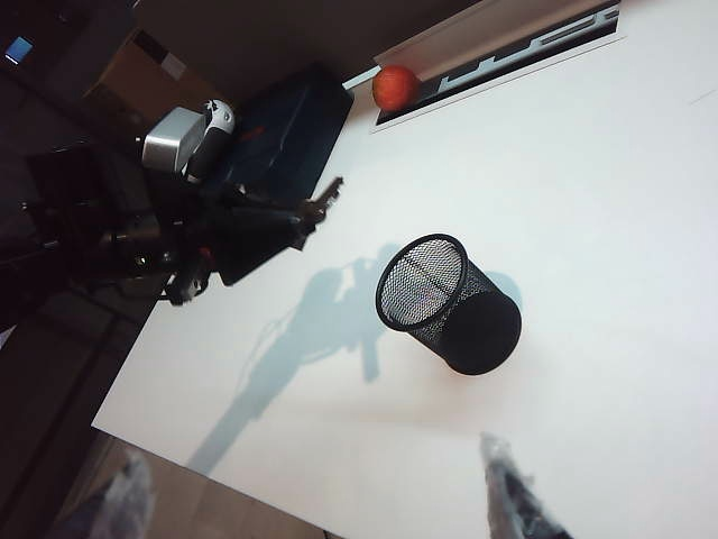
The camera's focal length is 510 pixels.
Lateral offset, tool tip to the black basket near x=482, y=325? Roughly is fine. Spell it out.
Ten centimetres right
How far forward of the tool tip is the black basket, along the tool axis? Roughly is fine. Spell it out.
Twenty-seven centimetres
